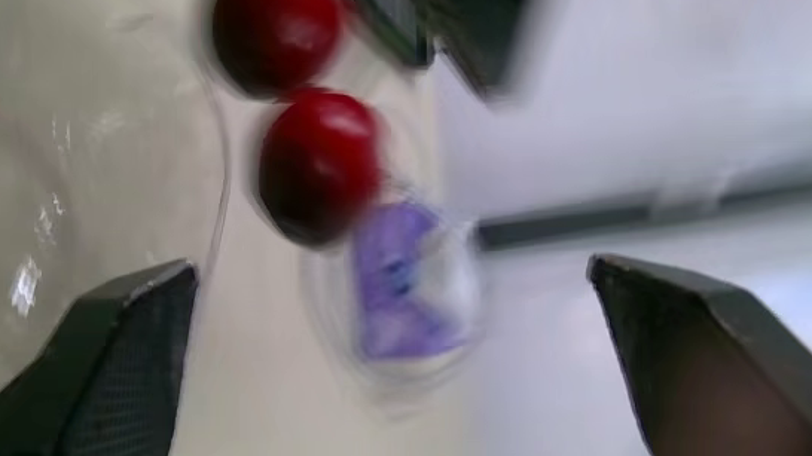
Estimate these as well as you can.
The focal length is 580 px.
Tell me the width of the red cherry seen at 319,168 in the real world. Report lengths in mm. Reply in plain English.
In reality, the red cherry seen at 319,168 is 22 mm wide.

